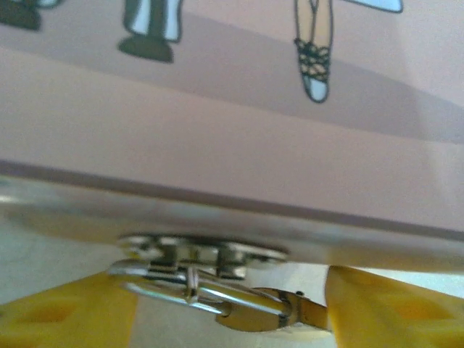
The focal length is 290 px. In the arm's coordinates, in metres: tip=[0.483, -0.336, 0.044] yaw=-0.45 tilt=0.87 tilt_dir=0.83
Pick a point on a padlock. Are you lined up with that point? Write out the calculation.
Padlock: at (264, 314)
Going straight down, the gripper lands at: (230, 282)
Error right in the image ≈ 0.007 m
Error up in the image ≈ -0.009 m
Image right, in the arm's axes = (cos(yaw), sin(yaw)) = (cos(-0.45), sin(-0.45)) = (0.900, -0.435)
Image up, in the arm's axes = (-sin(yaw), cos(yaw)) = (0.435, 0.900)
Move = error right × image right + error up × image up = 0.007 × (0.900, -0.435) + (-0.009) × (0.435, 0.900) = (0.002, -0.011) m
Goal = tip + move = (0.483, -0.336) + (0.002, -0.011) = (0.485, -0.347) m
Distance to move = √(0.002² + (-0.011)²) = 0.011 m
Lined up (within 0.02 m)? 0.011 < 0.02, so yes
